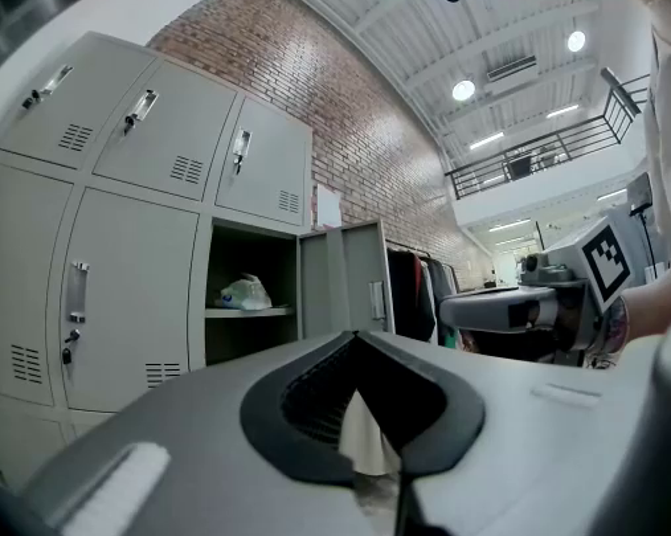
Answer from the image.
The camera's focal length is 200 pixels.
Prompt: closest to cam between the spot at pixel (516, 195) and the spot at pixel (437, 126)?
Response: spot at pixel (516, 195)

Prompt: what is distance of the spot at pixel (289, 167) to the camera
Measure in centimetres. Just the number.
Response: 59.4

Prompt: I'd like the distance from the camera to the spot at pixel (385, 106). Measure in centimetres. Just the number.
Response: 243.9

Prompt: What is the distance between the spot at pixel (289, 167) and the spot at pixel (437, 126), measured point to point, in centimetres? Just the number.
Response: 580.6

